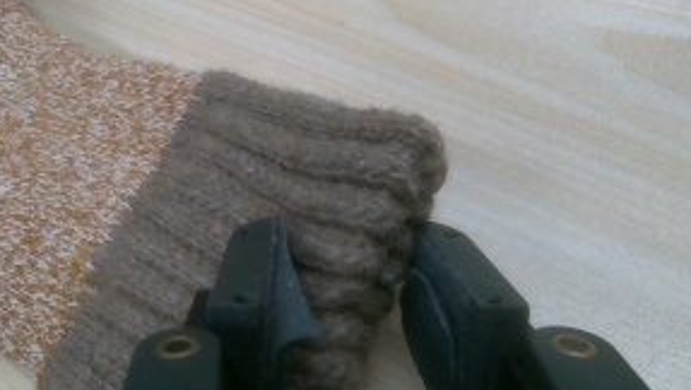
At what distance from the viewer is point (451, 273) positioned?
80 mm

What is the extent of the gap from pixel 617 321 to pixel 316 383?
6.9 cm

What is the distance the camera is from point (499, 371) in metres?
0.071

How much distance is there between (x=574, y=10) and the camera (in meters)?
0.145

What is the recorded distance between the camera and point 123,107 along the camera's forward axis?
0.148 m

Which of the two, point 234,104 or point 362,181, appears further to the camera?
point 234,104

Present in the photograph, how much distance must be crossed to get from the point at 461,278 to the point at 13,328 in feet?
0.336

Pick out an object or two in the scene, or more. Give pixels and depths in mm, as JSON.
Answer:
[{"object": "brown cuff", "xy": [304, 167], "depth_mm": 100}]

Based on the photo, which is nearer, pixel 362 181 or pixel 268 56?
pixel 362 181

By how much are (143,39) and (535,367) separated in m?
0.162

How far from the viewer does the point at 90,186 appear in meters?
0.133

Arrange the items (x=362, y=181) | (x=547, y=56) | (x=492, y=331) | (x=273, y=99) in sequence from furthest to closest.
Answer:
1. (x=547, y=56)
2. (x=273, y=99)
3. (x=362, y=181)
4. (x=492, y=331)

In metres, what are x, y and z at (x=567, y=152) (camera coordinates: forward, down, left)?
(0.131, -0.010, -0.052)

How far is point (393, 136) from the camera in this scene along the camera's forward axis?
9.7cm

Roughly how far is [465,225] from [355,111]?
45mm

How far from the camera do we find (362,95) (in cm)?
14.9

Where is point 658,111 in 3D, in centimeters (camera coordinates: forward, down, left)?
(13.0, -1.9, -7.2)

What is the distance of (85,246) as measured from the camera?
4.76 inches
